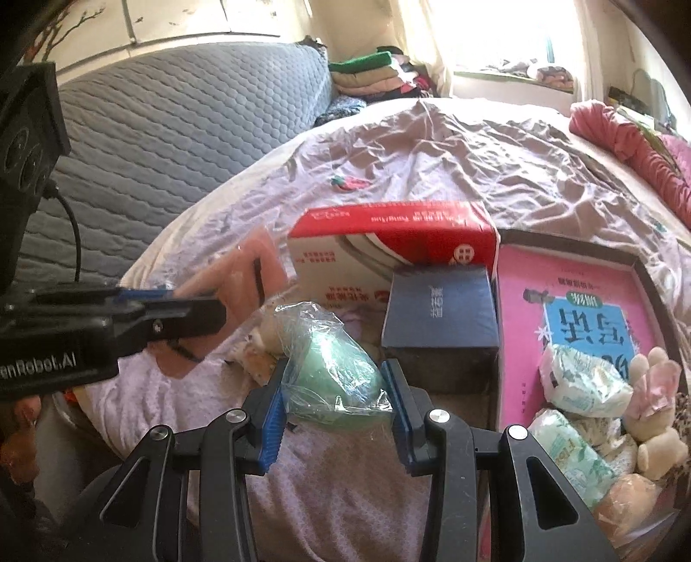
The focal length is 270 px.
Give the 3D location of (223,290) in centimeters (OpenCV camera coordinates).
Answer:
(-6.1, -0.3, 12.9)

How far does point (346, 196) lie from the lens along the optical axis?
0.451 m

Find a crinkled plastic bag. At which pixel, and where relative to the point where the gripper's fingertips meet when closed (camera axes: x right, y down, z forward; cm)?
(335, 374), offset (-0.3, -0.7, -3.1)

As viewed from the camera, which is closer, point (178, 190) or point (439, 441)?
point (439, 441)

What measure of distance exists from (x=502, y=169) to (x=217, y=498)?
1.931 feet

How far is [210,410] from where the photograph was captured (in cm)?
19.8

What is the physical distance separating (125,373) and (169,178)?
0.519 meters

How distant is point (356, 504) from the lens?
5.24 inches

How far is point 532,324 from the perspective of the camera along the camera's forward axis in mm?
190

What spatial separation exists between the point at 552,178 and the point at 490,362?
19.46 inches

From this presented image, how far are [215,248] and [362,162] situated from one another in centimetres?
34.8

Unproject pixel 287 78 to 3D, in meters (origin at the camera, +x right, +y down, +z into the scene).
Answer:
(-0.254, -1.038, 0.945)

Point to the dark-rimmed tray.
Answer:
(639, 264)

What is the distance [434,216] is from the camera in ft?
0.671

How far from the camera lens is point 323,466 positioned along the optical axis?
157mm

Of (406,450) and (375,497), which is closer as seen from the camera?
(406,450)

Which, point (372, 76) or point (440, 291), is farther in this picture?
point (372, 76)

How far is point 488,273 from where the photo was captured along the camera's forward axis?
0.620 ft

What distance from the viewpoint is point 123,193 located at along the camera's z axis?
0.423m
